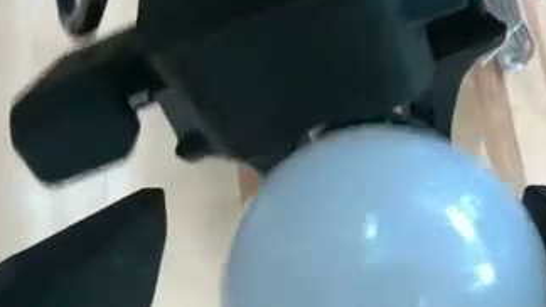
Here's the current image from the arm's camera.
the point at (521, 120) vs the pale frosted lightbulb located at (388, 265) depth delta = 370 millimetres.
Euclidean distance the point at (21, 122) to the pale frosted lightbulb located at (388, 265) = 123 millimetres.
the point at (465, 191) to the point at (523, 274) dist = 15 millimetres.
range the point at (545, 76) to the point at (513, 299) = 443 millimetres.
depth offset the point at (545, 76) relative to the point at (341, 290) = 378 millimetres.
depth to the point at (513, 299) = 83 millimetres.
